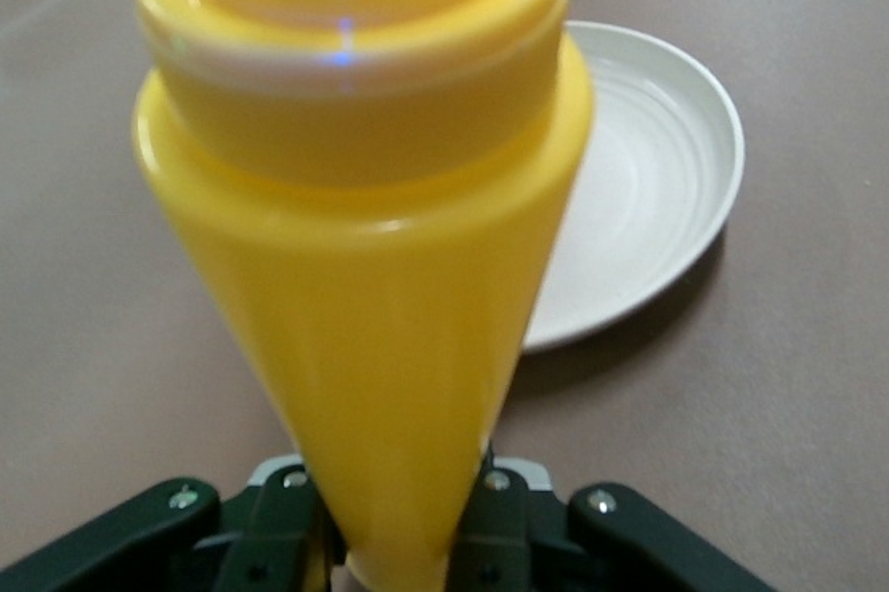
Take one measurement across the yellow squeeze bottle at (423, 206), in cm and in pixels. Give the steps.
True span ≈ 4.2 cm
Edges: (164, 206), (564, 206)
Apparent span = 564 - 164 = 400 px
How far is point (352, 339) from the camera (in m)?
0.066
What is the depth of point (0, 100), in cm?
48.1
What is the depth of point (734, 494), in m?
0.176
